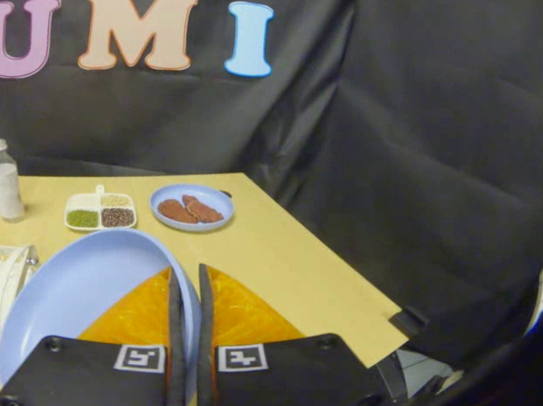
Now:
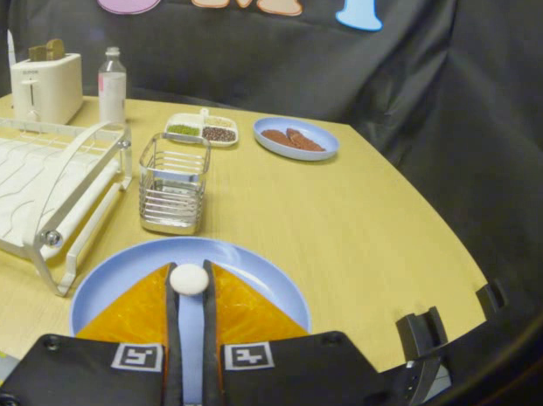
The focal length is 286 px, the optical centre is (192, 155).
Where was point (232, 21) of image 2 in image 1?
[119, 81]
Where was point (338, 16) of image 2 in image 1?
[227, 65]
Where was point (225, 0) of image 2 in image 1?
[112, 60]
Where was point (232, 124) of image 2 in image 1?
[128, 201]
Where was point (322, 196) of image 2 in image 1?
[226, 269]
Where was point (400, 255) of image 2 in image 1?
[310, 311]
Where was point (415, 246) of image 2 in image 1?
[324, 299]
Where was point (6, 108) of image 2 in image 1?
out of view
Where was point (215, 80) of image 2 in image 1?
[105, 144]
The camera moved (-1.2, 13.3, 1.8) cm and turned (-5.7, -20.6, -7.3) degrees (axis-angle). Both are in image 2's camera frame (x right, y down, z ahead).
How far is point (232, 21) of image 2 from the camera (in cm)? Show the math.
Same point in image 1: (119, 81)
Lens distortion: too large to triangulate
Depth by eye ≈ 78.9 cm
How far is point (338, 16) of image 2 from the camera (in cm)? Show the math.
Same point in image 1: (227, 65)
Lens distortion: too large to triangulate
Depth by eye ≈ 72.3 cm
